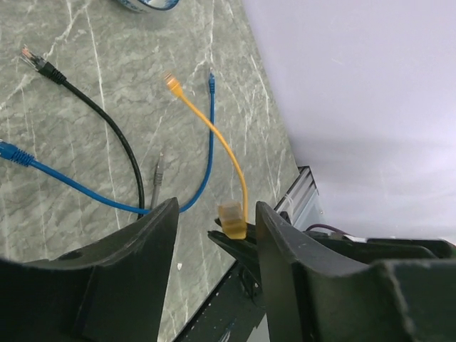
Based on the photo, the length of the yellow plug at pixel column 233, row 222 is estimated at 2.3 centimetres.
